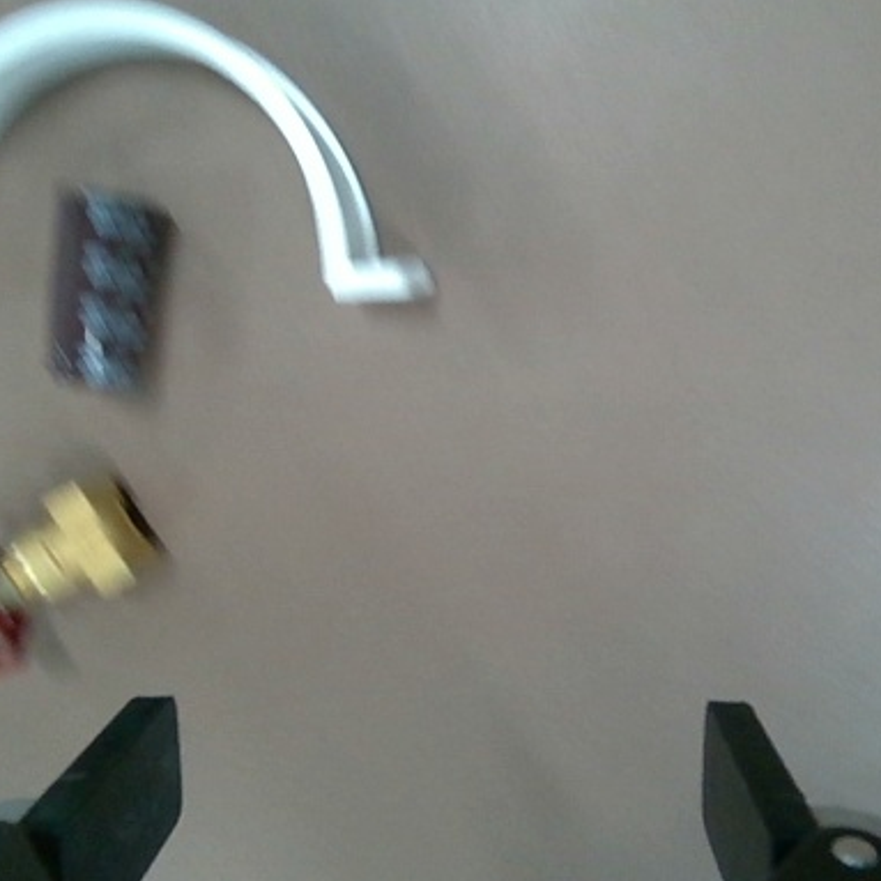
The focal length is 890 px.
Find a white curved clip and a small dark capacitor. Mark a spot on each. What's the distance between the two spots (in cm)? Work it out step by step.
White curved clip: pixel (120, 44), depth ≈ 28.5 cm
Small dark capacitor: pixel (111, 286), depth ≈ 28.4 cm
Gap in the image plane ≈ 7.8 cm
Depth gap = 28.5 − 28.4 = 0.1 cm
Distance = √(gap in the image plane² + depth gap²) = √(7.8² + 0.1²) = 7.8 cm
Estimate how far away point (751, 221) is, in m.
0.274
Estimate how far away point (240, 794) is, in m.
0.339
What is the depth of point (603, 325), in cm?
28.6
